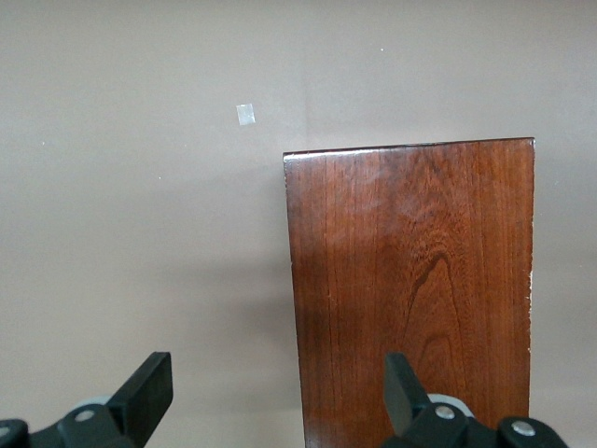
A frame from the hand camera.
Looking at the polished dark reddish-brown wooden box at <410, 281> and the brown table covering at <140, 233>, what sits nearer the lens is the polished dark reddish-brown wooden box.
The point at <179, 21> is at a depth of 53 cm.
The estimated distance from the brown table covering at <140, 233> to the polished dark reddish-brown wooden box at <410, 281> is 42 cm.
